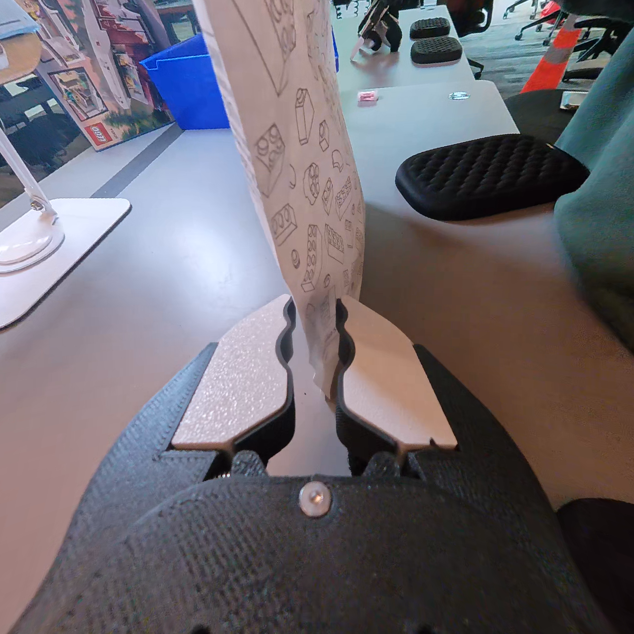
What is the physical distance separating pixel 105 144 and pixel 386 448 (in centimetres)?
71.2

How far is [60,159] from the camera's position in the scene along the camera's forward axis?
178.4 cm

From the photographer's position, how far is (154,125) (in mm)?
541

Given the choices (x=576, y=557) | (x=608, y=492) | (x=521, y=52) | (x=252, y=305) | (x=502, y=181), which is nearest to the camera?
(x=576, y=557)

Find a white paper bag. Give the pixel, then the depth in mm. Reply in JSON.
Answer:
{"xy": [301, 171], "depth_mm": 101}

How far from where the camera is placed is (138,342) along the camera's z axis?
0.762ft

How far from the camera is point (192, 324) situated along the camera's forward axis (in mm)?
238

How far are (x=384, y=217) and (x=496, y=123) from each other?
0.882ft

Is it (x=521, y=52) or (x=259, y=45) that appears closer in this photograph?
(x=259, y=45)

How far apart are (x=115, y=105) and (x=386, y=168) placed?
0.520 meters

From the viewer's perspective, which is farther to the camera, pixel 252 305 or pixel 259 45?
pixel 252 305

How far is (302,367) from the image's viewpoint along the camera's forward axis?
202 mm

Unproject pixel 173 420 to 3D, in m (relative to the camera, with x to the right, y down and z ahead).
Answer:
(-0.037, 0.026, 0.068)

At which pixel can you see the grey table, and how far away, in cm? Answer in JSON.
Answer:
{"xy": [171, 274], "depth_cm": 28.0}

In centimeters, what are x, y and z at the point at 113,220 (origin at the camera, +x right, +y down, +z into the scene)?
(-26.7, -12.7, 34.9)

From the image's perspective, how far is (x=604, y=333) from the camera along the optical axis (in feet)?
0.622

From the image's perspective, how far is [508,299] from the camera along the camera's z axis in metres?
0.215

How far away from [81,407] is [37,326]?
0.400ft

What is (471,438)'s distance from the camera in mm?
65

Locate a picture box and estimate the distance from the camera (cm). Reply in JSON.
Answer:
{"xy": [103, 68], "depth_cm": 45.6}
